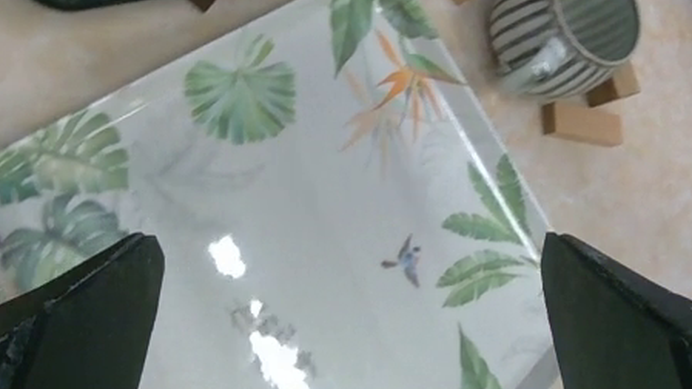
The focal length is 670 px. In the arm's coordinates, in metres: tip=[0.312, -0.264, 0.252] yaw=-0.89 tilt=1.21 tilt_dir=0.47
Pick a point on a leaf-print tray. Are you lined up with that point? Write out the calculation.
Leaf-print tray: pixel (350, 369)
Where the gripper would land if lowered vertically: (137, 313)
Error right in the picture ≈ 0.125 m
Error up in the picture ≈ -0.028 m
Picture right, in the arm's axes = (cos(yaw), sin(yaw)) = (cos(-0.89), sin(-0.89)) = (0.629, -0.777)
Picture up, in the arm's axes = (-sin(yaw), cos(yaw)) = (0.777, 0.629)
Move = error right · picture right + error up · picture up = 0.125 · (0.629, -0.777) + (-0.028) · (0.777, 0.629) = (0.057, -0.115) m
Goal = tip + move = (0.312, -0.264) + (0.057, -0.115) = (0.369, -0.379) m
Length of the move = √(0.057² + (-0.115)²) = 0.128 m
Lined up (within 0.02 m)? 0.128 ≥ 0.02, so no
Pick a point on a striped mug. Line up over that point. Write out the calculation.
Striped mug: pixel (563, 19)
Where the gripper would land if lowered vertically: (137, 313)
Error right in the picture ≈ 0.241 m
Error up in the picture ≈ 0.193 m
Picture right, in the arm's axes = (cos(yaw), sin(yaw)) = (cos(-0.89), sin(-0.89)) = (0.629, -0.777)
Picture up, in the arm's axes = (-sin(yaw), cos(yaw)) = (0.777, 0.629)
Move = error right · picture right + error up · picture up = 0.241 · (0.629, -0.777) + 0.193 · (0.777, 0.629) = (0.302, -0.066) m
Goal = tip + move = (0.312, -0.264) + (0.302, -0.066) = (0.614, -0.330) m
Length of the move = √(0.302² + (-0.066)²) = 0.309 m
Lined up before the move (within 0.02 m)? 0.309 ≥ 0.02, so no
